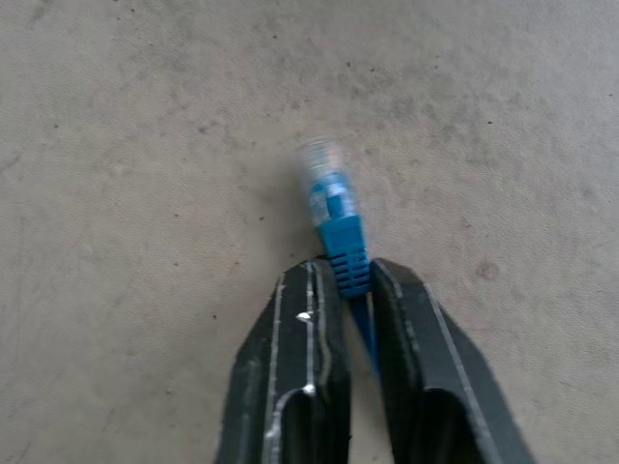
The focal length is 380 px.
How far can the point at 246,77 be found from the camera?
110mm

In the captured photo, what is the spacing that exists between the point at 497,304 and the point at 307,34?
0.311 feet

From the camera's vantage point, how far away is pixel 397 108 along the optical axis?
0.112 metres

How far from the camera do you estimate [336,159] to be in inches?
4.28

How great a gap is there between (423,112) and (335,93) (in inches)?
1.06

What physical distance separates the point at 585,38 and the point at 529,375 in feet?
0.338

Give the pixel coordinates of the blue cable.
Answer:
[334, 208]

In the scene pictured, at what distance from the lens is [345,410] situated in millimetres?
64

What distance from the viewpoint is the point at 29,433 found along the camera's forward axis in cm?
9.5

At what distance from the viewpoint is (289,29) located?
0.111m

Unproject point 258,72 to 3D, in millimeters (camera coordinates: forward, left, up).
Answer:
(110, 13, 47)

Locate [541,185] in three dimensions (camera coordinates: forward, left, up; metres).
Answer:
(0.111, -0.069, 0.014)

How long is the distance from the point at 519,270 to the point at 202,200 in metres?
0.092

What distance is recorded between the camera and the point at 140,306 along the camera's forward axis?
3.98 inches

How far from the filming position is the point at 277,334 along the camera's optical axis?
0.217 feet
